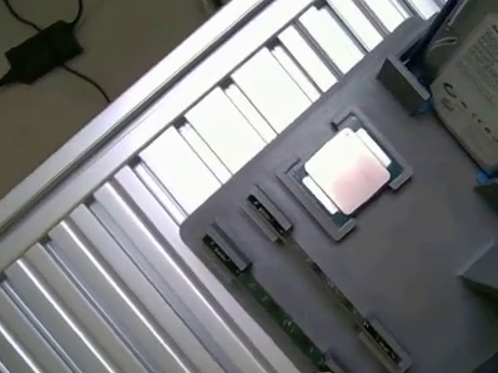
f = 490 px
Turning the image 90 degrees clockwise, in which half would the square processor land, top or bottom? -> bottom
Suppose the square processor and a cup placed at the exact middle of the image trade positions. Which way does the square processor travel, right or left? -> left
